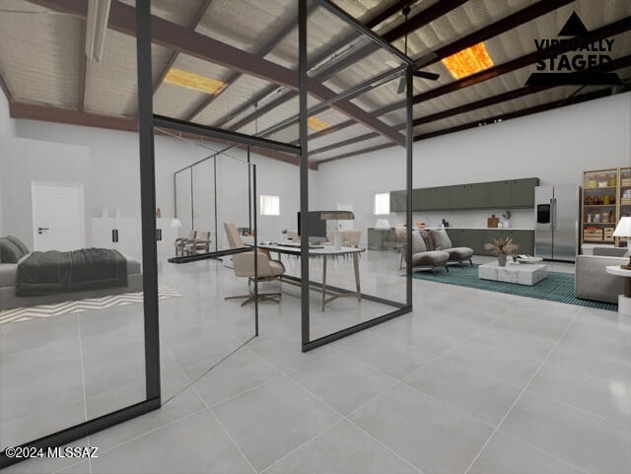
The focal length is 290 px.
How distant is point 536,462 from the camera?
1.31m

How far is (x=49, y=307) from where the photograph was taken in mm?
3541

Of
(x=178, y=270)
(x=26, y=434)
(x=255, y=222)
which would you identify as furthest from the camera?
(x=255, y=222)

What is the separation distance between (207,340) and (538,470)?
2.42m

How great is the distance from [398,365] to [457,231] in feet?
25.0

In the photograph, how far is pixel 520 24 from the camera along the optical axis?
4.50 meters

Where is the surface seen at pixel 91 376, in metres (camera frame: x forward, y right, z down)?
(2.05, -1.56, 0.97)

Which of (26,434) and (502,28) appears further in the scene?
(502,28)

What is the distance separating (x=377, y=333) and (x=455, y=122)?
8275 mm

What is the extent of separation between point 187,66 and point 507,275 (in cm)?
600

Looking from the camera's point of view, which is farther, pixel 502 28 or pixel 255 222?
pixel 502 28

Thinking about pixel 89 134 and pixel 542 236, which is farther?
pixel 542 236

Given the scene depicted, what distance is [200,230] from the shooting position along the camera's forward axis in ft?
8.30

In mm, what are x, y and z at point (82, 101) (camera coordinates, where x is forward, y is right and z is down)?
(1958, -1549, -904)

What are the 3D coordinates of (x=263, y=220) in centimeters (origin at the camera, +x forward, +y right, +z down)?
(356, -62, -20)

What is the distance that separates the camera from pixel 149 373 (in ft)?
5.66

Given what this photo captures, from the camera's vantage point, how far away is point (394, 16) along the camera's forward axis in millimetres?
4730

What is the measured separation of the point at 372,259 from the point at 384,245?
38.5 inches

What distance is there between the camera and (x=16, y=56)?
1907 mm

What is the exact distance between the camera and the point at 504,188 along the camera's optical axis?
313 inches

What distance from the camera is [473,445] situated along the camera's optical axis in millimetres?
1407

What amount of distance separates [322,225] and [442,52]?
4.46 meters

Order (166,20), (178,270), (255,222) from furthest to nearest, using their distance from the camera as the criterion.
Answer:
(166,20) > (255,222) > (178,270)
